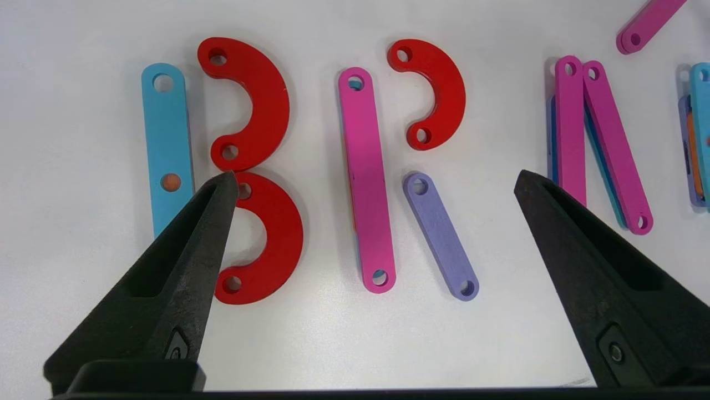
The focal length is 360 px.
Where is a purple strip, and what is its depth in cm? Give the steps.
Location: (441, 236)
Endpoints: (412, 173), (470, 300)
Apparent size = sqrt((470 - 412)^2 + (300 - 173)^2) = 140 px
True size ≈ 8.9 cm
Distance from the camera = focal length * true size / apparent size = 360 * 8.9 / 140 = 22.9 cm
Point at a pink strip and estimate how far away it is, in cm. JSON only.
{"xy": [366, 178], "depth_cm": 21.0}
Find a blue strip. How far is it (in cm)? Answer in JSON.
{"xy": [166, 144], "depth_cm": 18.0}
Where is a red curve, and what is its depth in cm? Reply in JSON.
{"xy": [441, 91], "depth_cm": 22.3}
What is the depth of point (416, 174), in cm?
21.9
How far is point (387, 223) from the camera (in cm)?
21.2
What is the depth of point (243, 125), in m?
0.20
